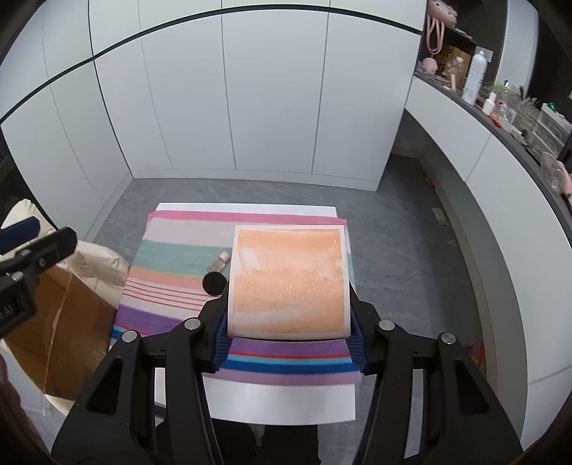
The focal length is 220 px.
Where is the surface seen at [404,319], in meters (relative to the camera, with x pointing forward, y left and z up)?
(0.835, -0.530, -0.421)

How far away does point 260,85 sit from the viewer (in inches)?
35.57

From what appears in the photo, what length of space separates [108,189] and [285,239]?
164.6cm

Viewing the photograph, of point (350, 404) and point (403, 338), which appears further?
point (350, 404)

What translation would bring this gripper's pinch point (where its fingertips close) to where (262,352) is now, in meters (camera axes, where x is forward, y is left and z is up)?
(0.246, 0.049, -0.208)

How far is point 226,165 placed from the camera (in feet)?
4.257

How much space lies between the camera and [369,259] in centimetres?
103.6

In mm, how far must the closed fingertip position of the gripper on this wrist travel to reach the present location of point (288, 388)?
335

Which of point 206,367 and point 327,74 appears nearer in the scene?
point 206,367

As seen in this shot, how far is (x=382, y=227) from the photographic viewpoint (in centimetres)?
116.7

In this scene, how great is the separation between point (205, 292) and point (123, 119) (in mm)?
1342

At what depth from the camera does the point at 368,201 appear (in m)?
1.294

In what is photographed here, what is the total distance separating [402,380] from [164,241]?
59.8cm

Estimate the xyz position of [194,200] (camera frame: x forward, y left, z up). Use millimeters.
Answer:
(1261, 564, 159)

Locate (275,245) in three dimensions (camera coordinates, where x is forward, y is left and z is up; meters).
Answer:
(0.094, 0.005, -0.008)

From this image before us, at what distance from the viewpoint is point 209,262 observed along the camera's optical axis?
1.631 feet

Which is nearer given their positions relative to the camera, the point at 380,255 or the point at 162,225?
the point at 162,225

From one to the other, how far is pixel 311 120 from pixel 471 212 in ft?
3.651

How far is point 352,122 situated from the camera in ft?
3.318

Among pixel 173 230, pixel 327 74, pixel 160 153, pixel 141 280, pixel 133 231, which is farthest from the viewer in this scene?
pixel 160 153

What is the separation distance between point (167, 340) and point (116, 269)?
543mm

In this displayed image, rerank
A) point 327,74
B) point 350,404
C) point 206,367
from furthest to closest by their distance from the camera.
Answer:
point 327,74 > point 350,404 > point 206,367

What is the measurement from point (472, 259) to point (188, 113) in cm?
184.6

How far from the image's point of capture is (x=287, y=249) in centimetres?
9.3

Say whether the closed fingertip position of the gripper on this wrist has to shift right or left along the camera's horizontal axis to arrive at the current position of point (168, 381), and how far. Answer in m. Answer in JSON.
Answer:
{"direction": "left", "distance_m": 0.035}

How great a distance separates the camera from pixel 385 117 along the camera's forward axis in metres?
0.958

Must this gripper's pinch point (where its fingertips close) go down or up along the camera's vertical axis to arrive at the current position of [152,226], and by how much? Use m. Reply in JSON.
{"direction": "up", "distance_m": 0.034}
